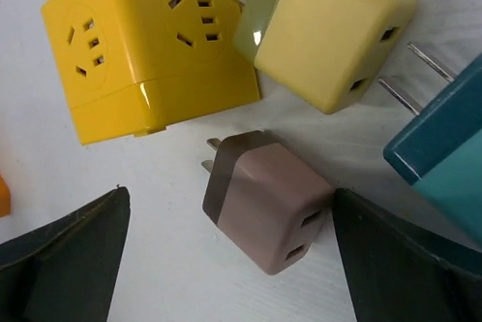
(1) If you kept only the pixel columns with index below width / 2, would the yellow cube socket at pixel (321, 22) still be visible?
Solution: no
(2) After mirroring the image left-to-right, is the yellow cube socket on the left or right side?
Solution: left
